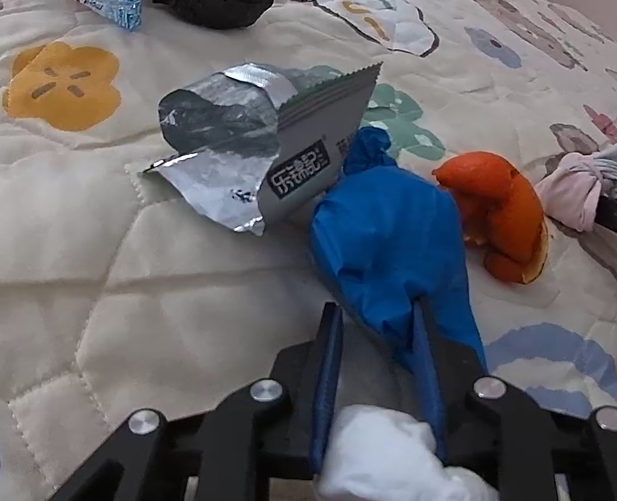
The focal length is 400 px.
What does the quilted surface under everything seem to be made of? It seems to be made of soft, padded fabric with stitched seams.
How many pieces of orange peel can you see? Just one.
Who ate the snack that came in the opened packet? I can't tell from the photo who ate it.
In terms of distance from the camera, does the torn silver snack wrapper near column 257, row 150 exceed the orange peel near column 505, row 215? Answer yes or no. No
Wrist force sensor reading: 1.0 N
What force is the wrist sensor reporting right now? 1.0 N
